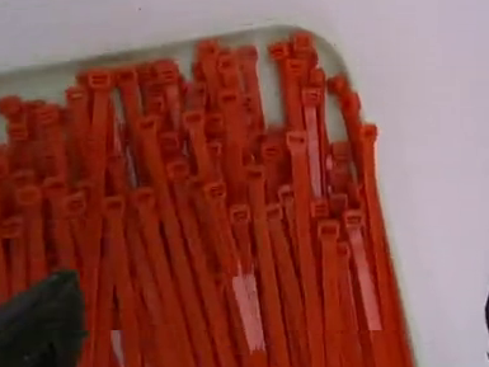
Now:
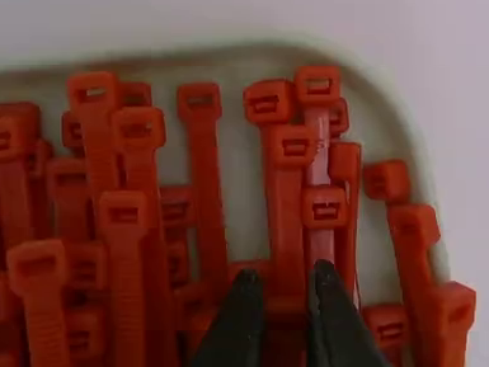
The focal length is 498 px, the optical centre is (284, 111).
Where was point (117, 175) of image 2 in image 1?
[220, 84]
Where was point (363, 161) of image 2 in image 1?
[326, 76]
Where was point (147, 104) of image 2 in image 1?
[230, 53]
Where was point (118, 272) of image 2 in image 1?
[225, 123]
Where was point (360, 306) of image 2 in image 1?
[329, 141]
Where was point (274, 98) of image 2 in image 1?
[282, 50]
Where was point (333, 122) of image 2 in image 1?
[310, 59]
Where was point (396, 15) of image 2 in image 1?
[338, 8]
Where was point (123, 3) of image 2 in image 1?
[207, 11]
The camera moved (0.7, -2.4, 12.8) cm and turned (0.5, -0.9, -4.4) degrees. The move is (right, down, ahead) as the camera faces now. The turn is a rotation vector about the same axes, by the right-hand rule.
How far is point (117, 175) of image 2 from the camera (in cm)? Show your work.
Match in image 1: (220, 84)
Lens distortion: small
With the camera's turn undone = (220, 84) rotated by (-0.5, 0.9, 4.4) degrees = (230, 84)
Disparity in x = 230 − 117 = 113 px
Pixels from centre = 230 − 284 = -54 px
Depth = (focal length × move right − pixels from centre × move ahead) ÷ disparity = (498 × 0.7 − (-54) × 12.8) ÷ 113 = (348.6 − (-691.2)) ÷ 113 = 1039.8 ÷ 113 = 9.2 cm
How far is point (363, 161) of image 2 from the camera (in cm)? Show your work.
Match in image 1: (326, 76)
Lens distortion: small
With the camera's turn undone = (326, 76) rotated by (-0.5, 0.9, 4.4) degrees = (336, 84)
Disparity in y = 84 − 161 = -77 px
Pixels from centre = 84 − 111 = -27 px
Depth = (focal length × move down − pixels from centre × move ahead) ÷ disparity = (498 × (-2.4) − (-27) × 12.8) ÷ (-77) = (-1195.2 − (-345.6)) ÷ (-77) = -849.6 ÷ (-77) = 11.0 cm
